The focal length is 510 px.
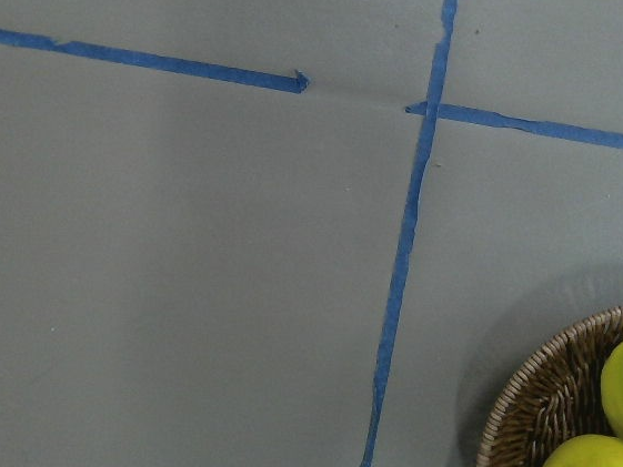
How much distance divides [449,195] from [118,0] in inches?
10.53

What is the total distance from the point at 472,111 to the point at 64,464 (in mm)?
377

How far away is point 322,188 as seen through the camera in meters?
0.355

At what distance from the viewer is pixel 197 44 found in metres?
0.358

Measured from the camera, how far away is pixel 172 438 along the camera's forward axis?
36.1 centimetres

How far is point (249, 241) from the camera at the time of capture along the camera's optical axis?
1.173ft

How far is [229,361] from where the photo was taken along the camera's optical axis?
35.9 cm

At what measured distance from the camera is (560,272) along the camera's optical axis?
34.7cm

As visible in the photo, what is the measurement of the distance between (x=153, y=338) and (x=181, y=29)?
217 mm

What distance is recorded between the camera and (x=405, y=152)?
1.155 ft

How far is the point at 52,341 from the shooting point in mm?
364

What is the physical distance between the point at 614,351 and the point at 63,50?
1.362ft

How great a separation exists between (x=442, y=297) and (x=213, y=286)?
0.158 meters

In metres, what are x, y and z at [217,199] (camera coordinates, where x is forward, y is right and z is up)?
(0.358, -0.066, 0.024)

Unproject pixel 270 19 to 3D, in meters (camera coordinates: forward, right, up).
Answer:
(0.356, -0.028, 0.148)

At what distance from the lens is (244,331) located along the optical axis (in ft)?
1.175

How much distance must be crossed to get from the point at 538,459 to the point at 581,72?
26.0 centimetres

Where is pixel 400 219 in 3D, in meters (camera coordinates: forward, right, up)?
(0.352, 0.061, 0.010)
